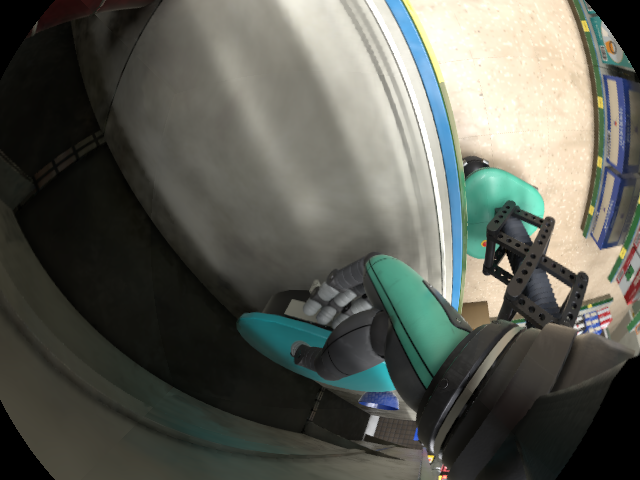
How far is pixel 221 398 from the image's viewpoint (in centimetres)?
40.6

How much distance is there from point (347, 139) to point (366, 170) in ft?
0.09

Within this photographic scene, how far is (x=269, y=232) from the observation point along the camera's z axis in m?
0.23

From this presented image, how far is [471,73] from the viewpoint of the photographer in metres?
0.62

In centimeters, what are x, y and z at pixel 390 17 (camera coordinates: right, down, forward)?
(4.0, -12.7, 7.1)

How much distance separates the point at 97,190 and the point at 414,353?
0.50m

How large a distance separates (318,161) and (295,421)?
882 mm

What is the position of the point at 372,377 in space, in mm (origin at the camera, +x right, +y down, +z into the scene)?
(65, 170, 223)

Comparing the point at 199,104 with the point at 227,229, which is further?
the point at 227,229

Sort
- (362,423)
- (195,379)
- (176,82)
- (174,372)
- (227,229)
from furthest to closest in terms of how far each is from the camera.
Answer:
1. (362,423)
2. (195,379)
3. (174,372)
4. (227,229)
5. (176,82)

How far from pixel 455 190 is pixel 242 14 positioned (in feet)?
0.66

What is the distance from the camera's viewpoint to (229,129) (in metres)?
0.16

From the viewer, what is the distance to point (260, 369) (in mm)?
538

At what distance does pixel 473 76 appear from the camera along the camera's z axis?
2.049 ft

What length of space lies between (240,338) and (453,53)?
140.6 centimetres

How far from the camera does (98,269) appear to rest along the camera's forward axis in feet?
0.78

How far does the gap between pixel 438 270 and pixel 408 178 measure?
0.315ft

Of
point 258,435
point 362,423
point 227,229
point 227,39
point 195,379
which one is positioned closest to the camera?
point 227,39

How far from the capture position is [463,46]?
54.4 cm

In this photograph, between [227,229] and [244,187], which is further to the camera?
[227,229]

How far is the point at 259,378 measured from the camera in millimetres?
527

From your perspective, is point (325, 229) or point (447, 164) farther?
point (325, 229)

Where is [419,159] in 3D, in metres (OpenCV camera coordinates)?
(0.066, -0.054, 0.126)
